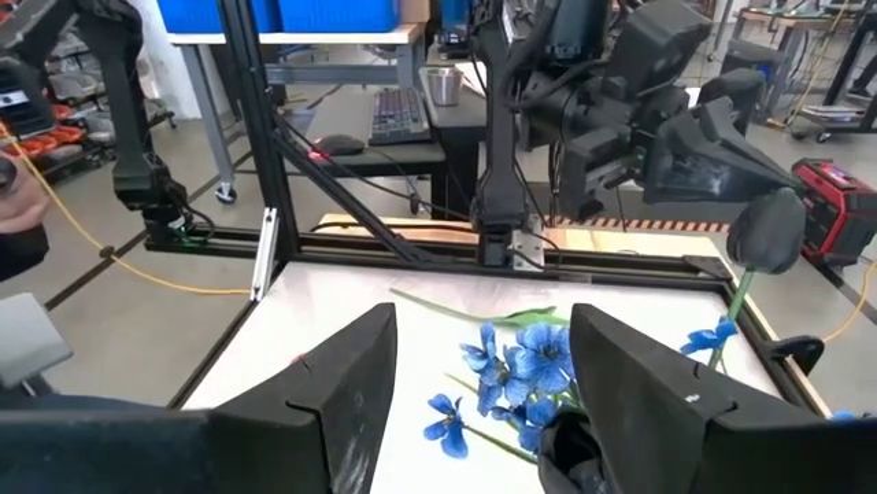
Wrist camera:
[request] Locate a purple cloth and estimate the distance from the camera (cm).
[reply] not visible
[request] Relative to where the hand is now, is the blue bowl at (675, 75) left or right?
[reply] not found
